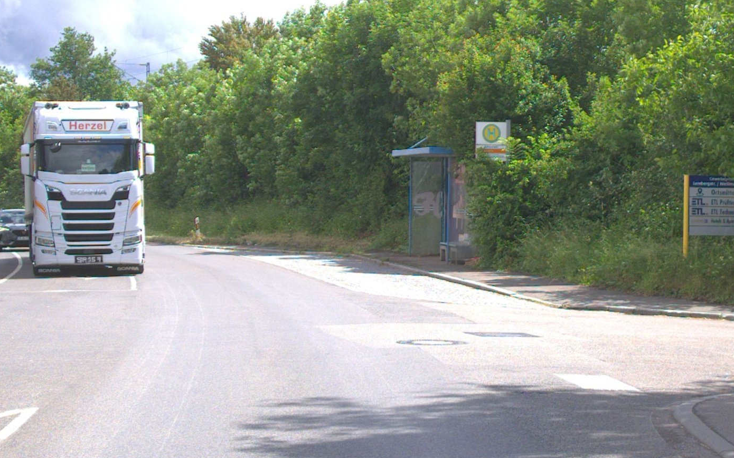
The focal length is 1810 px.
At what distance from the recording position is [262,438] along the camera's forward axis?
11789 millimetres

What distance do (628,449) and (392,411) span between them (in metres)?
2.61

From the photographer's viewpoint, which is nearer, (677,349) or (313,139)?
(677,349)

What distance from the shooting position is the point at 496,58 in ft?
140

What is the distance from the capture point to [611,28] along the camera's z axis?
142 feet

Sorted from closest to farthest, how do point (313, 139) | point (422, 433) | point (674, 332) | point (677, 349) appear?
point (422, 433) → point (677, 349) → point (674, 332) → point (313, 139)

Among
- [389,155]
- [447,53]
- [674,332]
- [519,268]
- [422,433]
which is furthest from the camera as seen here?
[389,155]

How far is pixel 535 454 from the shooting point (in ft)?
35.7

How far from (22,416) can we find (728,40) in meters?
21.7

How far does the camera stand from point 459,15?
54116mm

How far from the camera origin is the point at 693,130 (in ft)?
113

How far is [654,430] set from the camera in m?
12.0

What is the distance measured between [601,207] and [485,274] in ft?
9.48

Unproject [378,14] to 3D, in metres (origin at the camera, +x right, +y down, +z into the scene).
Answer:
(0.37, -6.85, 57.99)

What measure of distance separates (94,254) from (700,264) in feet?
49.4

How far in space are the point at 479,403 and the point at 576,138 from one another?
94.3 feet

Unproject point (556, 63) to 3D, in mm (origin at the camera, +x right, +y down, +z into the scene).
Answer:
(4549, -3945, 43246)

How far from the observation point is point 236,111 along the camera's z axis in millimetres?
75928

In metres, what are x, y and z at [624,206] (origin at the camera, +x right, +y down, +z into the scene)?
(5.57, -0.48, 39.04)

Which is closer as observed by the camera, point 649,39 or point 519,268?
point 649,39

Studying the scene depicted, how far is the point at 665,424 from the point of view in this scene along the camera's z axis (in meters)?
12.4

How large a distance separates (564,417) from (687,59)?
839 inches

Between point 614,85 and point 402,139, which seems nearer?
point 614,85
